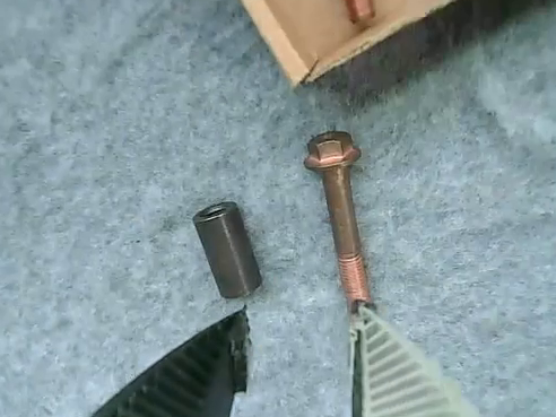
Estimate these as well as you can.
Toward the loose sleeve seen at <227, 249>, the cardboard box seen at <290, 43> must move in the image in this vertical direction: down.
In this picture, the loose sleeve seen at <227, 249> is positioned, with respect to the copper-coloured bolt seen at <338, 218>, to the left.
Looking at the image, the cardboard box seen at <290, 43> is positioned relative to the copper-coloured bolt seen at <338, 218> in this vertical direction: up.
